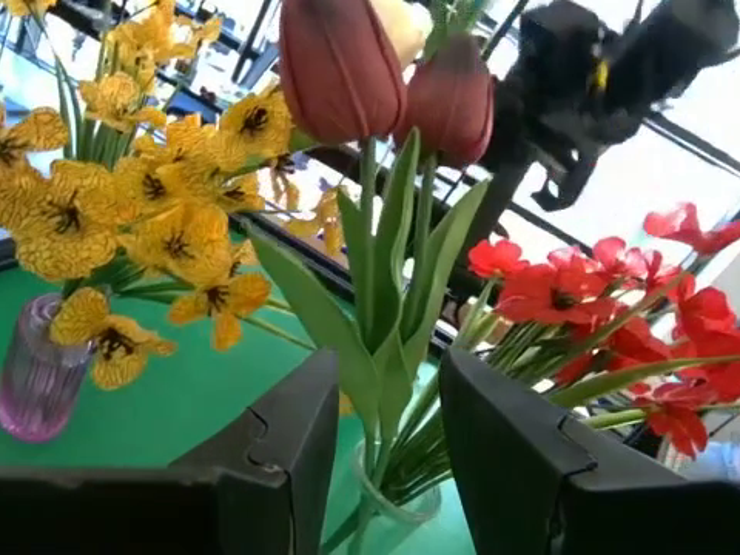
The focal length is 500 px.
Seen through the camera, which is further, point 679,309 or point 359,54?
point 679,309

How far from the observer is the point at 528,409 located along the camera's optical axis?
76mm

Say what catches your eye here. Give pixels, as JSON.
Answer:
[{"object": "clear vase", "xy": [396, 486]}]

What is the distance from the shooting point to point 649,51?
1.219ft

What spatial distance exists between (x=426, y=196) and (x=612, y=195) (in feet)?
11.133

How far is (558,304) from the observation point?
197 mm

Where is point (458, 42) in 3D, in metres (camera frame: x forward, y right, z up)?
(0.174, 0.030, 0.080)

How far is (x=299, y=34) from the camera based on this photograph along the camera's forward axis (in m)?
0.144

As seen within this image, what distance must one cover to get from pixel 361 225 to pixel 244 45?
329.3cm

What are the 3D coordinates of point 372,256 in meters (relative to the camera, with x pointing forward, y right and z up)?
(0.172, 0.000, 0.007)

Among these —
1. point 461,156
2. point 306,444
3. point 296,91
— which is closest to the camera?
point 306,444

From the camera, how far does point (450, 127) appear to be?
0.174 meters

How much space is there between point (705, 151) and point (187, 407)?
3.424 metres

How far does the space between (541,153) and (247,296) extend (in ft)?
0.946

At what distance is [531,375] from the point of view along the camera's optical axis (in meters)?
0.204

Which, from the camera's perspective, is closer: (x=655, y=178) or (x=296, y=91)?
(x=296, y=91)

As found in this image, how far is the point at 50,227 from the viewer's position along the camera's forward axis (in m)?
0.136

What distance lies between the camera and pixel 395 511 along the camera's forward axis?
0.217 meters
